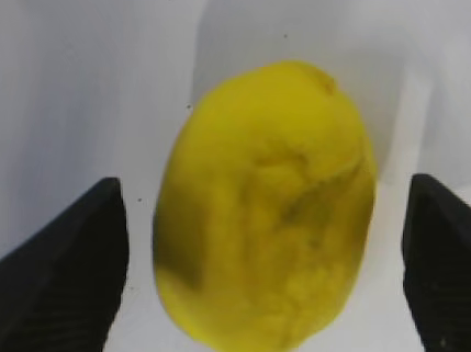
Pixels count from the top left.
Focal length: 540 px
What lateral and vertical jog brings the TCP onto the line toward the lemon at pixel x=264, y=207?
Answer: 0.1 cm right, 0.6 cm up
